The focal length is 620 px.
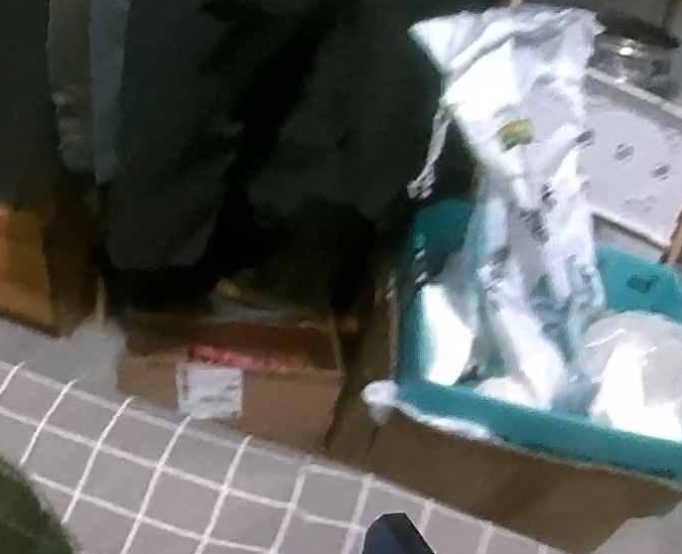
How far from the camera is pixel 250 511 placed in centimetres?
32.9

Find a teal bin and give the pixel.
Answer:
(636,302)

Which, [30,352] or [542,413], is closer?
[542,413]

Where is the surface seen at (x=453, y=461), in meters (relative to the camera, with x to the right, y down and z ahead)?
(0.106, 0.157, 0.530)

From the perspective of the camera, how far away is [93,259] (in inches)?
34.20

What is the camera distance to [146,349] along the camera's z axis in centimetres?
76.6

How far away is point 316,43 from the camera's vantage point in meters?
0.565

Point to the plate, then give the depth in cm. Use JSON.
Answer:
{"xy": [41, 514], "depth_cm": 26.7}

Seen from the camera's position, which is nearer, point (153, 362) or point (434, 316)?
point (434, 316)

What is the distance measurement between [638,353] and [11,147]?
2.113 feet

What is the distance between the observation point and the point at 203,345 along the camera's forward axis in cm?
78.2

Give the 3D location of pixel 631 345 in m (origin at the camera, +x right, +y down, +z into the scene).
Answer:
(0.279, 0.053, 0.540)

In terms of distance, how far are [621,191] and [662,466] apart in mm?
328

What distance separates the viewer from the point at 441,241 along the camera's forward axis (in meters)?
0.644

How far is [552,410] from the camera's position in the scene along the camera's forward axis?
1.777 feet

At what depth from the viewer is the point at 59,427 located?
0.342 meters

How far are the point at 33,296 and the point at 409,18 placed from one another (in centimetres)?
63.8

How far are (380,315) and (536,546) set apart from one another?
1.132ft
